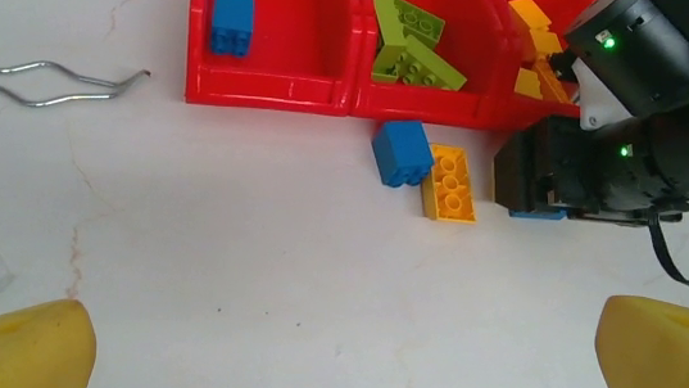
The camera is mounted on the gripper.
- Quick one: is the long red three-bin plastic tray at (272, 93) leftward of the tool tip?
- Yes.
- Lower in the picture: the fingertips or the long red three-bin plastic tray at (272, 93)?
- The fingertips.
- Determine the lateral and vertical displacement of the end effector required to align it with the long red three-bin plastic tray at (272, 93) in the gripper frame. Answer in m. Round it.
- Left 0.05 metres / down 0.06 metres.
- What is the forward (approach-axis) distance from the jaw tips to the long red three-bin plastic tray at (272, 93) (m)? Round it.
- Around 0.27 metres.
